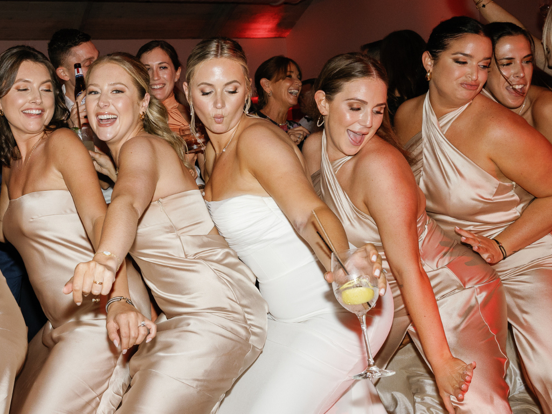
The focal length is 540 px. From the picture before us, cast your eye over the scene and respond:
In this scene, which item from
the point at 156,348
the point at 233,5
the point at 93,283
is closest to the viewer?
the point at 93,283

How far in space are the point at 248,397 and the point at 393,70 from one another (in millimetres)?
2361

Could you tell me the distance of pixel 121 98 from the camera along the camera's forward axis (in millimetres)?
2410

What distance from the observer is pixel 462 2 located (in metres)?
7.07

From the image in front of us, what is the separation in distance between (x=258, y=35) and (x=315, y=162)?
9073mm

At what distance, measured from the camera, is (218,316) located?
2.07 m

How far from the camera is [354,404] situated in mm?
2380

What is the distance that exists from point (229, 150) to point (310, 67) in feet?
29.2

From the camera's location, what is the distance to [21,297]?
11.7ft

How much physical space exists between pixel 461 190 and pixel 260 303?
125 centimetres

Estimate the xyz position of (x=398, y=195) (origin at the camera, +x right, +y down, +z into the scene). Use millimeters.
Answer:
(486, -44, 2197)

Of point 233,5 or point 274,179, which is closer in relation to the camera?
point 274,179

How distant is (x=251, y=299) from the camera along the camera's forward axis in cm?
219

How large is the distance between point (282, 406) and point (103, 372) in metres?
0.76

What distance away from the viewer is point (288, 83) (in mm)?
4796

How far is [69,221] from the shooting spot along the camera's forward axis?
234 cm

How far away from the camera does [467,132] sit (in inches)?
109

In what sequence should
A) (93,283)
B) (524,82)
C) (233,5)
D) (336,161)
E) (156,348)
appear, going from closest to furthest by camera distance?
(93,283), (156,348), (336,161), (524,82), (233,5)

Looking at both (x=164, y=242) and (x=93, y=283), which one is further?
(x=164, y=242)

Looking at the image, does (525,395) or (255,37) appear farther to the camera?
(255,37)

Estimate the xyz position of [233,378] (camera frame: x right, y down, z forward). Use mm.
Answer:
(-163, 660, 2076)

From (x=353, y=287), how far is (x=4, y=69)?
1.97m

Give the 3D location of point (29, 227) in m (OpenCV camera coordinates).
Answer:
(-1.07, 0.09, 2.30)
